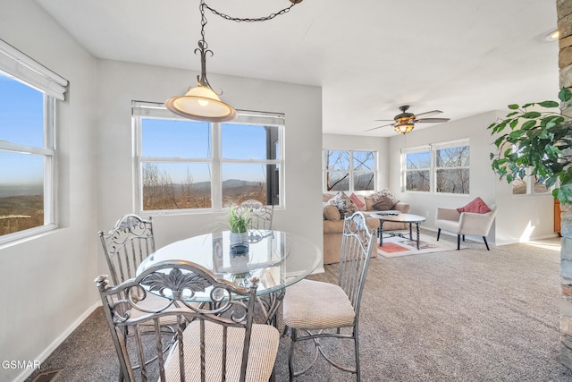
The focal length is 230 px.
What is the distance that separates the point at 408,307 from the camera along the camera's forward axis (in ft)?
7.56

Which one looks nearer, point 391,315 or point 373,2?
point 373,2

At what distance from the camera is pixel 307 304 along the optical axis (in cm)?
148

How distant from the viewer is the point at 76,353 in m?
1.72

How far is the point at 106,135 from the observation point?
8.17ft

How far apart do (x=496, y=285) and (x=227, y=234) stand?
3164 mm

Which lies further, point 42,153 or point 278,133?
point 278,133

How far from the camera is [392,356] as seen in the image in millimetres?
1661

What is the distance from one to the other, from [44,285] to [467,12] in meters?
3.84

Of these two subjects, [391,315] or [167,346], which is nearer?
[167,346]

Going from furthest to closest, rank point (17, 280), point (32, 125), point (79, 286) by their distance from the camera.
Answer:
1. point (79, 286)
2. point (32, 125)
3. point (17, 280)

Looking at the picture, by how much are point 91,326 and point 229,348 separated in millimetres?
1811

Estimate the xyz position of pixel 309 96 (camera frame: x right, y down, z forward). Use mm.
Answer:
(325, -1300, 3211)

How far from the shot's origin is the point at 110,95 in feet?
8.18

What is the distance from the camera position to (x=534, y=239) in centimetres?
471

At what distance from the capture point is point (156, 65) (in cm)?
263

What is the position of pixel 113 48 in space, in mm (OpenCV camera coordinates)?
(-1688, -1387, 2285)

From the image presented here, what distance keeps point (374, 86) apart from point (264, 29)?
1.91 metres

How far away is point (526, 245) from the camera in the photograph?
14.3 ft

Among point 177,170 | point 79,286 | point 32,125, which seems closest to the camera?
point 32,125

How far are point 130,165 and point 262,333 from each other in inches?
92.0

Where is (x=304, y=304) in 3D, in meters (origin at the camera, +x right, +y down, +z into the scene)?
(0.12, 0.72, 1.48)

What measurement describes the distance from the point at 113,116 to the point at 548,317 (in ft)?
15.3
